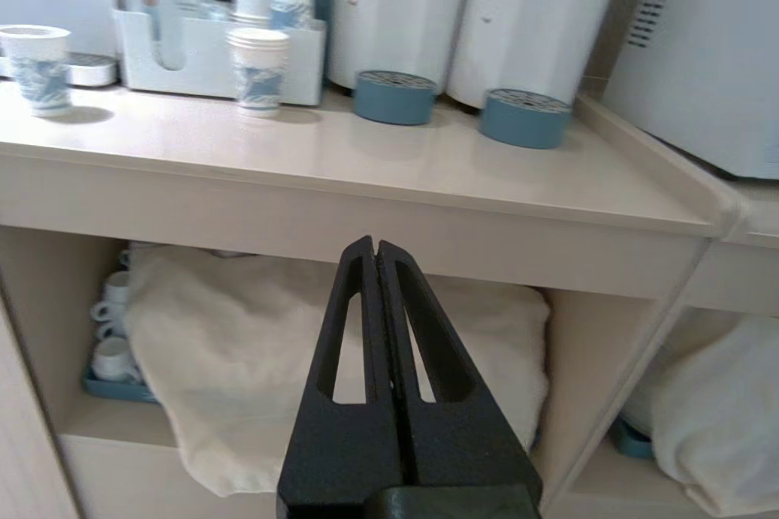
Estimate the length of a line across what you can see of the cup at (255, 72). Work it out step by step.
Actual size ≈ 6.2 cm
Edge pixels: (235, 72), (284, 72)
Size in the image = 284 - 235 = 49 px
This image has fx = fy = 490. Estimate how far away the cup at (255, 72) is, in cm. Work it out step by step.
Depth = focal length · actual size / size in the image = 490 · 6.2 / 49 = 62.0 cm
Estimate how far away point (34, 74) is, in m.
0.545
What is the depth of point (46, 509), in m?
0.904
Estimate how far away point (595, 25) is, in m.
0.697
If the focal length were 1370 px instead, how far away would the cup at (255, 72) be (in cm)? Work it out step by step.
Depth = focal length · actual size / size in the image = 1370 · 6.2 / 49 = 173.3 cm
